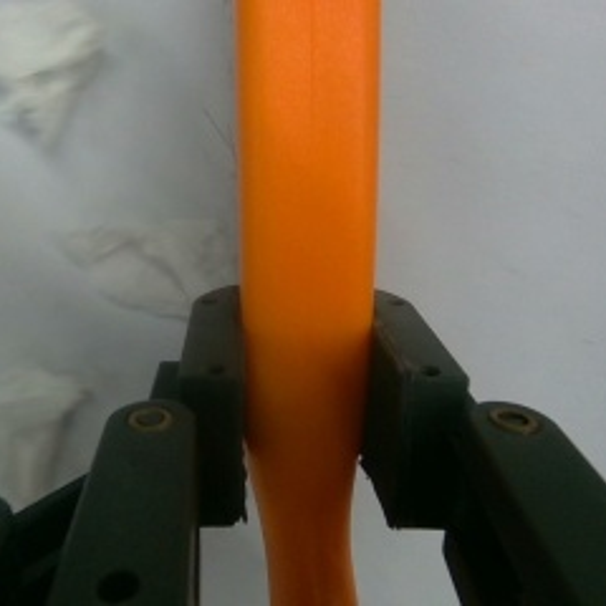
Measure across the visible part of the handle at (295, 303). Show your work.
Actual size ≈ 2.1 cm
Endpoints: (241, 303), (372, 303)
Size in the image = 372 - 241 = 131 px
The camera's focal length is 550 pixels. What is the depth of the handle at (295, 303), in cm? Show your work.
Distance from the camera = focal length × actual size / size in the image = 550 × 2.1 / 131 = 8.8 cm
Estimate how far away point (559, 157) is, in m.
0.17
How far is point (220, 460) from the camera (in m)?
0.08
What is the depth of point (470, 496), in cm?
7.2
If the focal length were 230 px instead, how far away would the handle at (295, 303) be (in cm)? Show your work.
Distance from the camera = focal length × actual size / size in the image = 230 × 2.1 / 131 = 3.7 cm
